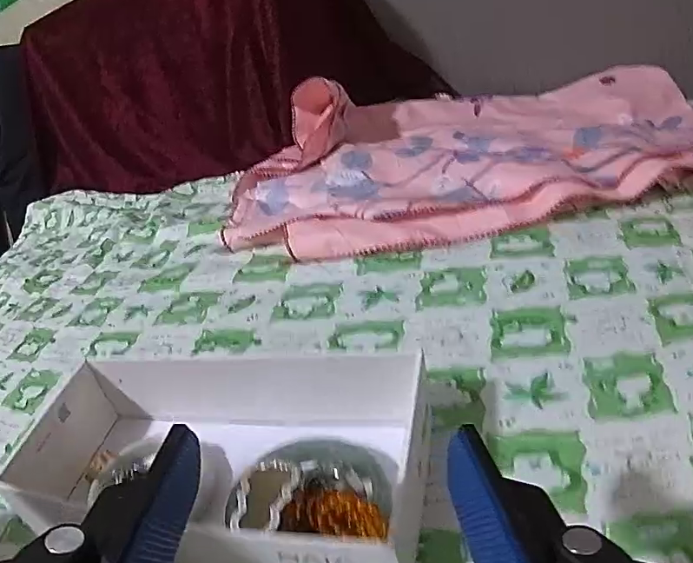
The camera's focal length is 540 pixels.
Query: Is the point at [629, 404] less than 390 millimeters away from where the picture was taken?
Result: Yep.
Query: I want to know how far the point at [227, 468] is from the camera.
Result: About 240 millimeters.
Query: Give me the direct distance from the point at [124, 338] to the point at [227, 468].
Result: About 170 millimeters.
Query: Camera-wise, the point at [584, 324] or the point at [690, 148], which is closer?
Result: The point at [584, 324].
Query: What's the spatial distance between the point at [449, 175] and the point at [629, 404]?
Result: About 273 millimeters.
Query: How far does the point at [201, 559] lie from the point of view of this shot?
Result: About 176 millimeters.
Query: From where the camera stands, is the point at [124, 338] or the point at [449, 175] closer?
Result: The point at [124, 338].
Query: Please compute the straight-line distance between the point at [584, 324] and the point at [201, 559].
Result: About 224 millimeters.
